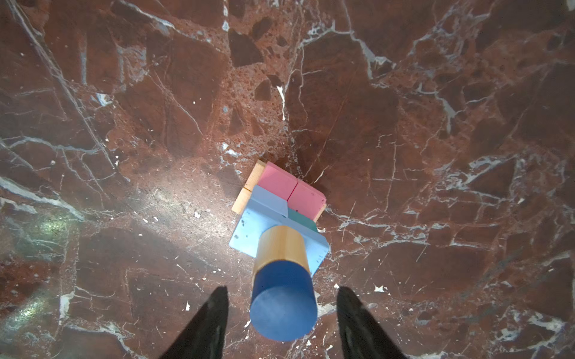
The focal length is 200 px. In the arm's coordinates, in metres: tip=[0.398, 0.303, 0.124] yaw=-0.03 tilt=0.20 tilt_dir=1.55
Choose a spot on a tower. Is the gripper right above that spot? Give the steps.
Tower: pixel (264, 223)
Going straight down, the gripper lands at: (277, 296)
Error right in the picture: about -0.008 m
Error up in the picture: about 0.016 m
Picture right, in the arm's axes = (cos(yaw), sin(yaw)) = (cos(-0.03), sin(-0.03)) = (1.000, -0.030)
Picture up, in the arm's axes = (-sin(yaw), cos(yaw)) = (0.030, 1.000)
Move = error right * picture right + error up * picture up = -0.008 * (1.000, -0.030) + 0.016 * (0.030, 1.000) = (-0.008, 0.016) m
Target = tip + move = (0.398, 0.303) + (-0.008, 0.016) = (0.390, 0.319) m
Length of the move = sqrt((-0.008)^2 + 0.016^2) = 0.018 m
Lined up (within 0.02 m)? 0.018 < 0.02, so yes
